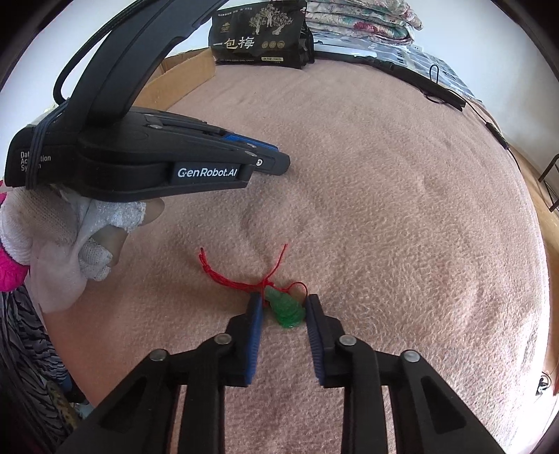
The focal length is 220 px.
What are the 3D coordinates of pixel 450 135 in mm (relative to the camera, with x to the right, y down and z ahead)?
(228, -144, 195)

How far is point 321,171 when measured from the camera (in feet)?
0.54

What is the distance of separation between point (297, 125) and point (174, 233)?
0.513 feet

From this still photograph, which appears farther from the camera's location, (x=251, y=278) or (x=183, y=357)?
(x=251, y=278)

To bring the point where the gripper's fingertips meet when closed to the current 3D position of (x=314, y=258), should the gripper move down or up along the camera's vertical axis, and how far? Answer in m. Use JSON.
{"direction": "up", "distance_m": 0.026}

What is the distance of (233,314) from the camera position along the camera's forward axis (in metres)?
0.12

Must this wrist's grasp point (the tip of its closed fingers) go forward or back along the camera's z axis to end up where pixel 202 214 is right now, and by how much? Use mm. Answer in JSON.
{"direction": "forward", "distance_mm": 23}

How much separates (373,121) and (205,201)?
199mm

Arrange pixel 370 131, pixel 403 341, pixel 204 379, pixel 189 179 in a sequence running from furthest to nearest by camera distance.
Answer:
pixel 370 131, pixel 403 341, pixel 189 179, pixel 204 379

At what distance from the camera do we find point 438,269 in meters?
0.12

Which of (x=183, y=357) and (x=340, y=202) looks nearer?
(x=183, y=357)

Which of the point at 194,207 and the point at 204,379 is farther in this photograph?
the point at 194,207

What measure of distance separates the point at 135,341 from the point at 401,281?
184 millimetres

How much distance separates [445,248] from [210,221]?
0.582 ft

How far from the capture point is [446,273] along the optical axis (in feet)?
0.39

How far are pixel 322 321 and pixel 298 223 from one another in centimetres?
7.2

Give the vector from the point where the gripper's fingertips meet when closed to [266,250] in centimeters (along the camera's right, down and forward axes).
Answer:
(-1.0, -3.1, 0.8)

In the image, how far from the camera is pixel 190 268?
0.13 meters

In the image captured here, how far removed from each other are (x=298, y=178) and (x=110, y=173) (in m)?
0.14

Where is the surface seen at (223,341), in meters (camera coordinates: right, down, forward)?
(-0.022, 0.038, 0.075)

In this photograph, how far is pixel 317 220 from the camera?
5.69 inches

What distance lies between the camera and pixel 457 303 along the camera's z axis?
0.11 m

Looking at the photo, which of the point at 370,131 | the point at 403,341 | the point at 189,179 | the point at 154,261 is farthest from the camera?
the point at 370,131

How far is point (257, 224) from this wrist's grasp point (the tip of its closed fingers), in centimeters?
5.4

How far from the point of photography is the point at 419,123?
20.2 centimetres

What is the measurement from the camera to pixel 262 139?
0.19 metres

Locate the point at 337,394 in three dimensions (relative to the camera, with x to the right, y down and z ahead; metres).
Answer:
(0.031, 0.084, 0.095)
